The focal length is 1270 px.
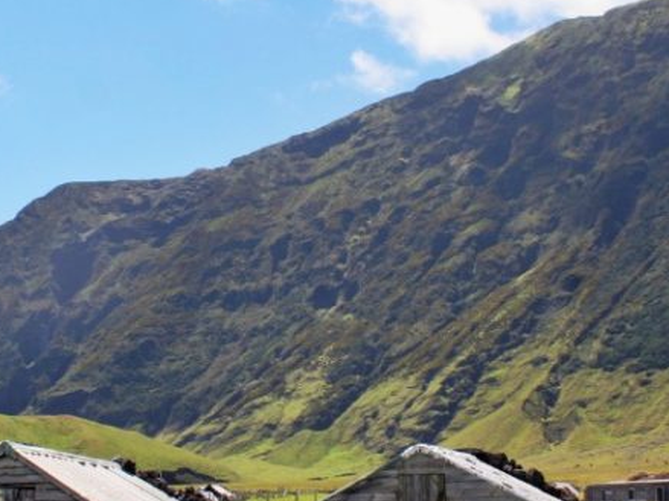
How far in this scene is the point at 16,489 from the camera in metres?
38.6

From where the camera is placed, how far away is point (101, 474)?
44580mm

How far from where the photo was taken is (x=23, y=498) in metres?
38.5

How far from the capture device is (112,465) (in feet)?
164
